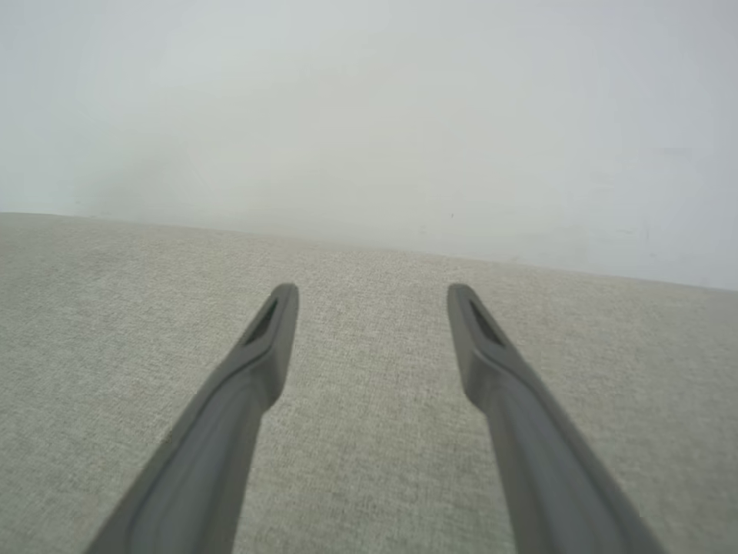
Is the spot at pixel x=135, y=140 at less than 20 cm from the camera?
nope
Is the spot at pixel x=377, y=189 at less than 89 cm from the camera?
yep
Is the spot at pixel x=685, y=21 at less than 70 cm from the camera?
yep
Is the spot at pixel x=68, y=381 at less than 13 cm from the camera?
nope
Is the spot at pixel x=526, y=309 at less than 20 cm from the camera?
nope
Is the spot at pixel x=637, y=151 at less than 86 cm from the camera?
yep
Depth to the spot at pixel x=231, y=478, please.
about 6.4 cm
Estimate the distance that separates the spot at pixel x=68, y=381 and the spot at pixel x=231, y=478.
about 18.2 cm
